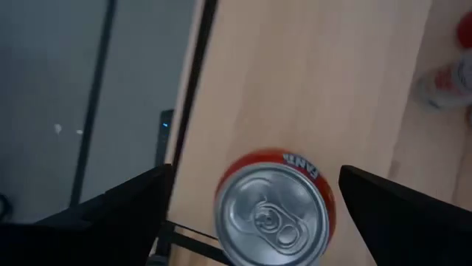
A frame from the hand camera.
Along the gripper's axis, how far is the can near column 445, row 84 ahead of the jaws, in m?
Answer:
0.179 m
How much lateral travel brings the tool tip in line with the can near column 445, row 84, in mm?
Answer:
right by 227 mm
